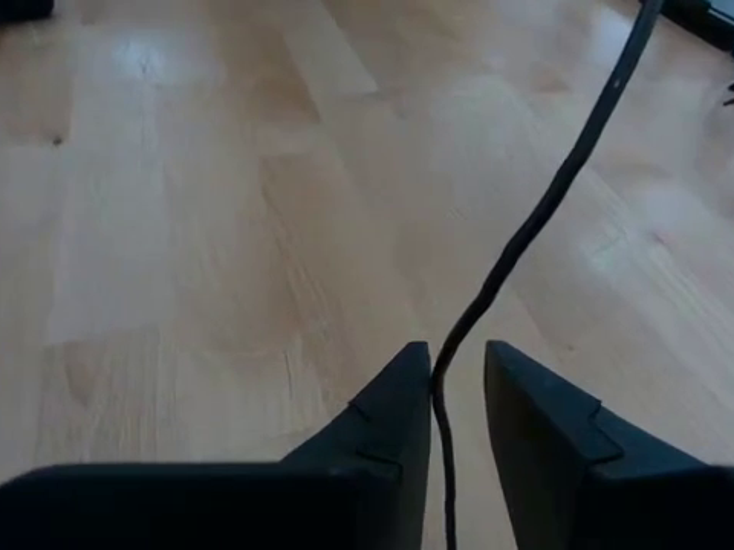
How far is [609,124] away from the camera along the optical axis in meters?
0.294

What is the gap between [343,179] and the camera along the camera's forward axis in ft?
0.816

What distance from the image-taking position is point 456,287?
20.3 centimetres

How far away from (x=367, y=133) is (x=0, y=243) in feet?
0.573

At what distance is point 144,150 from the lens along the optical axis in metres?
0.260

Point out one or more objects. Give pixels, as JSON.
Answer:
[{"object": "thin cable", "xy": [441, 376]}]

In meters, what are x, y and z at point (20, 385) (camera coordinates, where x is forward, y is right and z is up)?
(0.171, -0.112, -0.036)

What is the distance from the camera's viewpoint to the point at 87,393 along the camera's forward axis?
17.0 cm

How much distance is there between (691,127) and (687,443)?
0.747 ft

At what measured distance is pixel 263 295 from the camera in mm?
199

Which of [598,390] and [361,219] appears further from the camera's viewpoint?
[361,219]

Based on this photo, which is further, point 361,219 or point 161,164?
point 161,164

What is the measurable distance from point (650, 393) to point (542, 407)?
0.128 m

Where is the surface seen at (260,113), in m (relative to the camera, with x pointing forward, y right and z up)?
(0.287, -0.059, 0.091)

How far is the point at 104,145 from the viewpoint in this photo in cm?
26.2

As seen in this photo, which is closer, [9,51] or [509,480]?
[509,480]

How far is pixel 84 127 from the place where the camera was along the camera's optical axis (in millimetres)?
273

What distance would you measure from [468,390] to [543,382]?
3.67 inches
